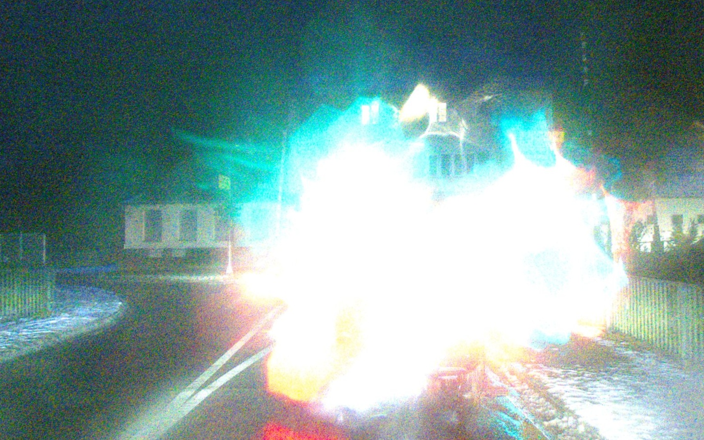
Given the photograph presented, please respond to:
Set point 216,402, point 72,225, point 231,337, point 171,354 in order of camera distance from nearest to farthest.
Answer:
point 216,402, point 171,354, point 231,337, point 72,225

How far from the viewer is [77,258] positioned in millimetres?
59132

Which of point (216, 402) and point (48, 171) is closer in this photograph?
point (216, 402)

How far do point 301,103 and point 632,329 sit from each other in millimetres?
40149

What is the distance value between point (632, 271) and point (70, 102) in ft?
204

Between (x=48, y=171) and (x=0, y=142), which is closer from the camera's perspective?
(x=48, y=171)

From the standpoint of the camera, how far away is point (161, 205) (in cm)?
4990

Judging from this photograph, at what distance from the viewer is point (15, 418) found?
729cm

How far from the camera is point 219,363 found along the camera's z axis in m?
10.1

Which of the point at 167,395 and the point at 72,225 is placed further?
the point at 72,225

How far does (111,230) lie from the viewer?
5994 cm

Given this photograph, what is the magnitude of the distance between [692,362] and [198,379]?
567cm

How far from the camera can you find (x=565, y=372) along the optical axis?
8.67 meters

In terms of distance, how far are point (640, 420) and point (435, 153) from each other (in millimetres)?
41988

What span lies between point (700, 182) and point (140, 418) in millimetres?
51692

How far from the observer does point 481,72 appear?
4954cm

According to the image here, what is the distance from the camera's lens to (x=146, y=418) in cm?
716

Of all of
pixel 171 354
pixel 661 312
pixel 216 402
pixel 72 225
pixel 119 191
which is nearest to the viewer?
pixel 216 402

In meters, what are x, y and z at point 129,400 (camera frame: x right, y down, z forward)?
(-2.19, 1.70, 7.87)

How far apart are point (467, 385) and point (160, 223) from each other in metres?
44.8

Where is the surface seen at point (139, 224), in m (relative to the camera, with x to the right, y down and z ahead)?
(-13.30, 0.30, 50.11)

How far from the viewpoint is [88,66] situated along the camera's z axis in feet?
246

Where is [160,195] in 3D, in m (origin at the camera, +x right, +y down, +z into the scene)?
(-12.75, -1.59, 53.28)
